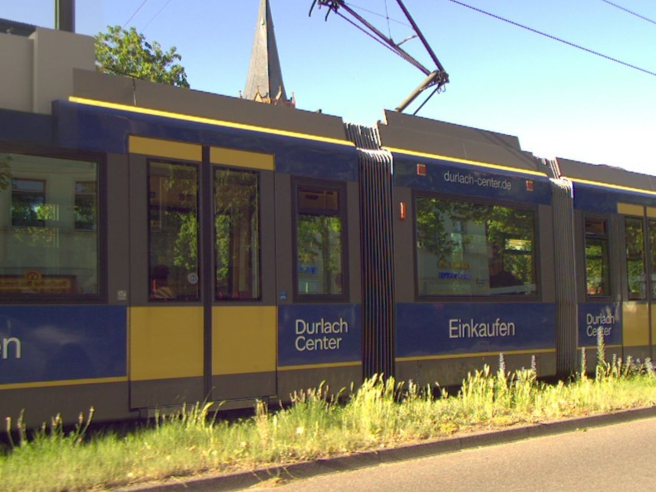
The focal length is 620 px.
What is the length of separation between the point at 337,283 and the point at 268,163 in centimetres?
146

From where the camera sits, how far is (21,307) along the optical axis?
4737 millimetres

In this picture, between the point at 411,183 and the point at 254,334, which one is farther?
the point at 411,183

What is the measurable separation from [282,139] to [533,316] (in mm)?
4439

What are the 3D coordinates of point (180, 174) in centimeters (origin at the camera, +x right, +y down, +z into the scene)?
(-195, -91, 807)

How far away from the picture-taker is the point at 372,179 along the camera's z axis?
23.4 ft

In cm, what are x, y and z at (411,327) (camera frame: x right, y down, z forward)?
(95, 92, 737)

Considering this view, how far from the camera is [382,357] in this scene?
22.9 ft

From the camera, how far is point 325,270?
22.2ft

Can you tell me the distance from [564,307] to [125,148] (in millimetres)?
6544

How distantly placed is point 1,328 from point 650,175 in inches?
411

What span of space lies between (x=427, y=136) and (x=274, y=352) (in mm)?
3471

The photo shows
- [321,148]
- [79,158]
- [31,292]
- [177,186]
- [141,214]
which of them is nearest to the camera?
[31,292]

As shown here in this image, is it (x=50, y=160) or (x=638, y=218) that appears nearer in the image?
(x=50, y=160)

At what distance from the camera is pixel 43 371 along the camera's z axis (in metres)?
4.80

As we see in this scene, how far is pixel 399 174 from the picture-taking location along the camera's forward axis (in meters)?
7.42

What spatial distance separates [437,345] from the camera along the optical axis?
7.62 metres

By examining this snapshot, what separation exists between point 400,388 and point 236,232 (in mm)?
2762

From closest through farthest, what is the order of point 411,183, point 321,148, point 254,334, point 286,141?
point 254,334, point 286,141, point 321,148, point 411,183

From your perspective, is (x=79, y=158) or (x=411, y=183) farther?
(x=411, y=183)

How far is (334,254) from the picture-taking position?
267 inches

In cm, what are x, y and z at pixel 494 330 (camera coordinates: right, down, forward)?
(209, 105, 822)

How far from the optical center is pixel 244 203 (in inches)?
238
